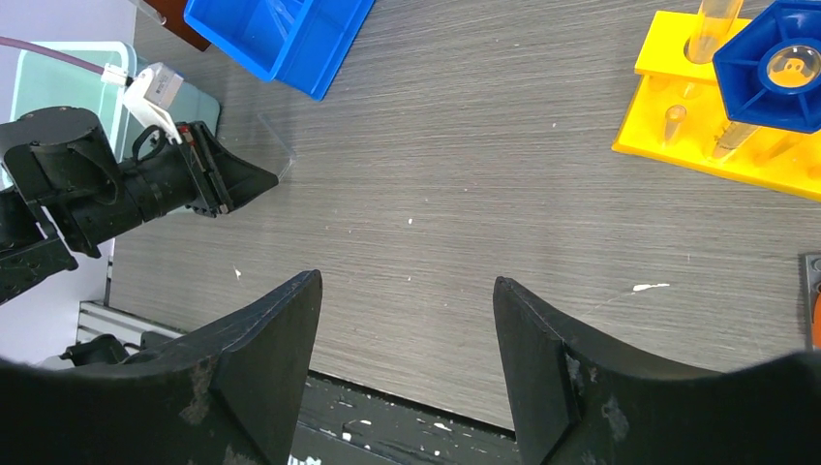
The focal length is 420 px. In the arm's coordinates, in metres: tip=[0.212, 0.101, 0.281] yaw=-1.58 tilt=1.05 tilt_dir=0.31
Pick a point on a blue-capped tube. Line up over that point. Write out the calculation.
Blue-capped tube: at (784, 63)
Spot straight below the gripper: (550, 275)
Offset right in the image ≈ 0.130 m
Offset up in the image ≈ 0.090 m
Image right, in the arm's axes = (cos(yaw), sin(yaw)) = (cos(-1.58), sin(-1.58)) = (-0.009, -1.000)
Image up, in the arm's axes = (-sin(yaw), cos(yaw)) = (1.000, -0.009)
Move = offset right * image right + offset up * image up = 0.130 * (-0.009, -1.000) + 0.090 * (1.000, -0.009) = (0.089, -0.131) m
Target = tip + move = (0.212, 0.101) + (0.089, -0.131) = (0.301, -0.030) m
Distance to move = sqrt(0.089^2 + (-0.131)^2) = 0.158 m
Already lined up (within 0.02 m)? 0.158 >= 0.02, so no
